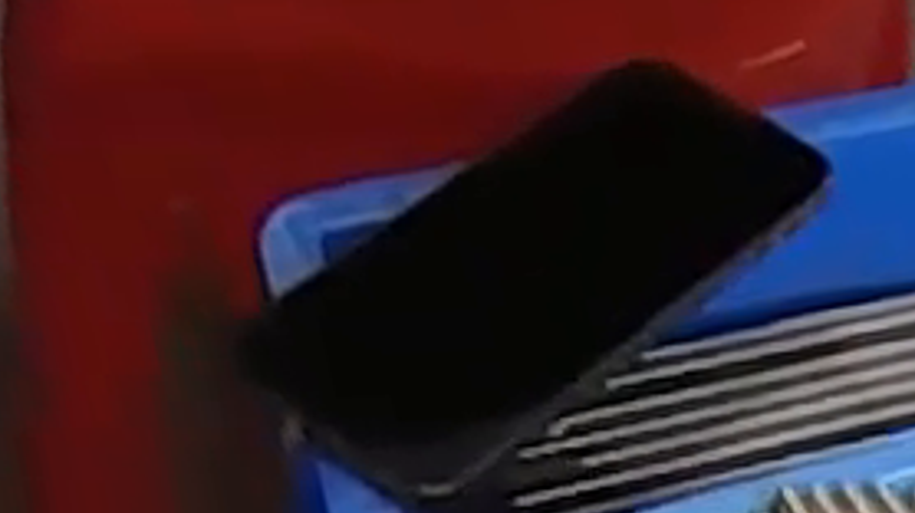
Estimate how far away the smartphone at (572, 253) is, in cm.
54.8
